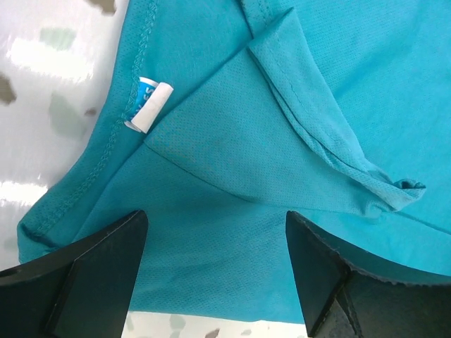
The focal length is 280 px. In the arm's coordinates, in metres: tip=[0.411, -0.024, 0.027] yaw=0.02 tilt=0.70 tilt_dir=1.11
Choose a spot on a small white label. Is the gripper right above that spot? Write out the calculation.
Small white label: at (148, 105)
Going straight down, the gripper lands at: (208, 209)
Gap right in the image ≈ -0.031 m
Gap up in the image ≈ 0.058 m
Image right, in the arm's axes = (cos(yaw), sin(yaw)) = (cos(0.02), sin(0.02)) = (1.000, 0.020)
Image up, in the arm's axes = (-sin(yaw), cos(yaw)) = (-0.020, 1.000)
Move = gap right × image right + gap up × image up = -0.031 × (1.000, 0.020) + 0.058 × (-0.020, 1.000) = (-0.032, 0.057) m
New position = tip + move = (0.411, -0.024) + (-0.032, 0.057) = (0.379, 0.033) m
Distance to move = √((-0.032)² + 0.057²) = 0.065 m
Lined up (within 0.02 m)? 0.065 ≥ 0.02, so no
